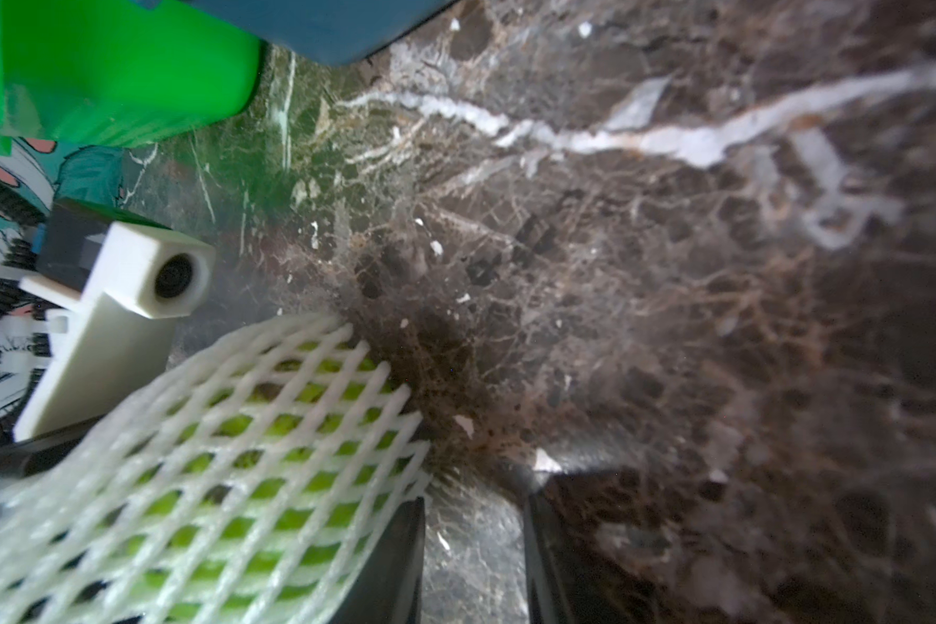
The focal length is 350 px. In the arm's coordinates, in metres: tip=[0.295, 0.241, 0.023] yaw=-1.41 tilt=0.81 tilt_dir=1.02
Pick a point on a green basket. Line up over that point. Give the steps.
Green basket: at (87, 68)
Going straight down, the gripper lands at: (497, 502)
Offset right in the image ≈ -0.160 m
Offset up in the image ≈ 0.150 m
Image right, in the arm's axes = (cos(yaw), sin(yaw)) = (cos(-1.41), sin(-1.41)) = (0.160, -0.987)
Image up, in the arm's axes = (-sin(yaw), cos(yaw)) = (0.987, 0.160)
Move = offset right × image right + offset up × image up = -0.160 × (0.160, -0.987) + 0.150 × (0.987, 0.160) = (0.122, 0.182) m
Goal = tip + move = (0.295, 0.241) + (0.122, 0.182) = (0.417, 0.423) m
Length of the move = √(0.122² + 0.182²) = 0.219 m
Lined up already (within 0.02 m)? 0.219 ≥ 0.02, so no
